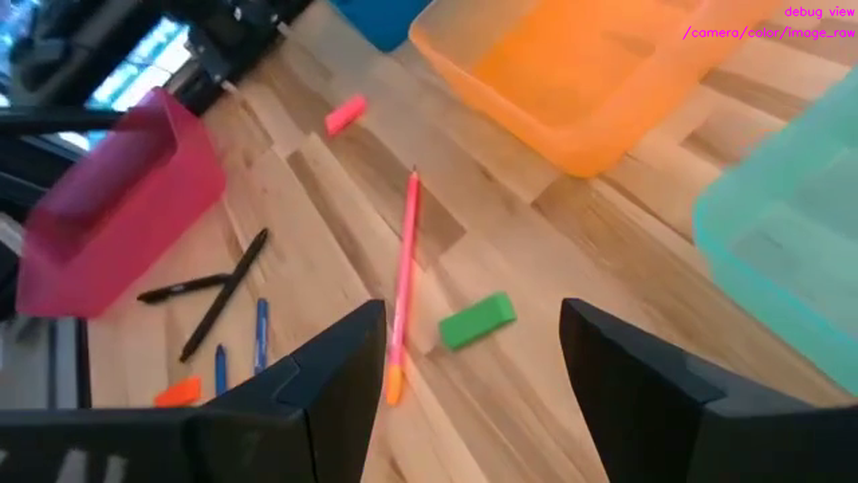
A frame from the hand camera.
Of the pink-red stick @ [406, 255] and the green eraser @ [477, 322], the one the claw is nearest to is the green eraser.
